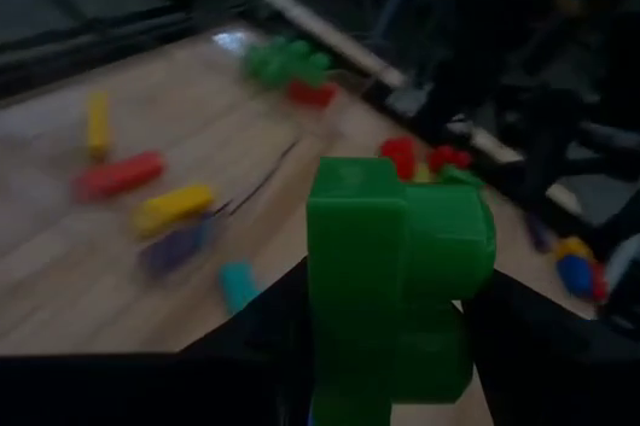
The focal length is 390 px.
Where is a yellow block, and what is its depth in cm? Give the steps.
Location: (185, 202)
Edges: (134, 225), (211, 189)
Span in the image = √((211 − 134)² + (225 − 189)²) = 85 px
Actual span ≈ 7.5 cm
Depth = focal length × actual span / span in the image = 390 × 7.5 / 85 = 34.4 cm
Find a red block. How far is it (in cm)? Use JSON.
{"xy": [110, 179], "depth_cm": 33.7}
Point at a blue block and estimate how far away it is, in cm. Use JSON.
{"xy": [236, 279], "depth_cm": 33.7}
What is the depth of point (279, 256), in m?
0.390
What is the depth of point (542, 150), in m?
0.269
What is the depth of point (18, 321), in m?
0.260
